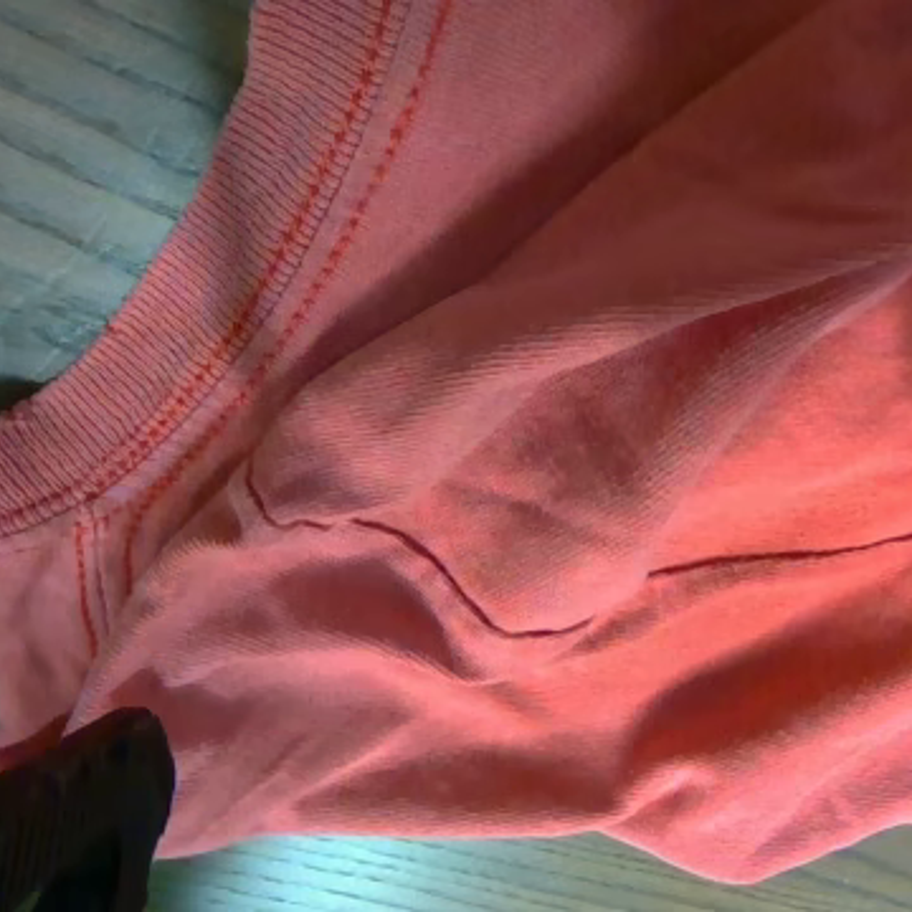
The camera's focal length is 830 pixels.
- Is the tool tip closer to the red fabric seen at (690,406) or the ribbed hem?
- the red fabric
